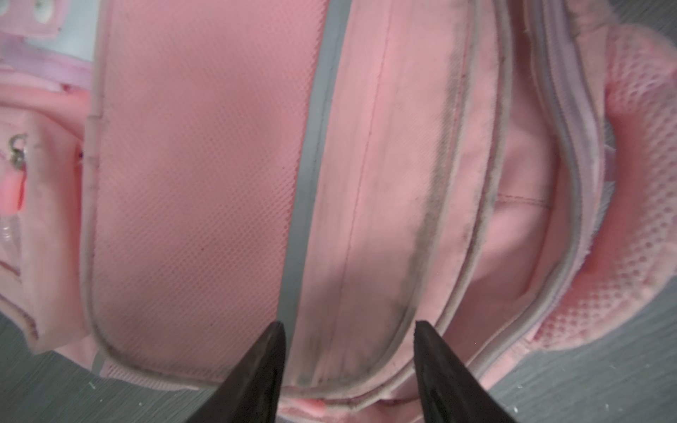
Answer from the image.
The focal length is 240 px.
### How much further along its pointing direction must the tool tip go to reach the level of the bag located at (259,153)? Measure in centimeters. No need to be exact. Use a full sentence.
Projected onto the approach axis, the distance from the fingertips to the bag located at (259,153) comes to 5 centimeters.

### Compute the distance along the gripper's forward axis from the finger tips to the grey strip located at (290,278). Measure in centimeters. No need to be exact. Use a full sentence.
In the gripper's forward direction, the gap from the tips to the grey strip located at (290,278) measures 3 centimeters.

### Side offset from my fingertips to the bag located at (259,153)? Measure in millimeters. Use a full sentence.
The lateral shift required before the jaws line up with the bag located at (259,153) is 38 millimeters left.

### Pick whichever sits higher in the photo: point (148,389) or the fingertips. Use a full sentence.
The fingertips are higher in the photo.

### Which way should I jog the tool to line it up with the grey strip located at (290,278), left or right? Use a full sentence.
Measured against the claw, the grey strip located at (290,278) lies left.

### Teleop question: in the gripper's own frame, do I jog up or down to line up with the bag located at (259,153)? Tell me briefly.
Shift up.

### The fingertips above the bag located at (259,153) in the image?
No.

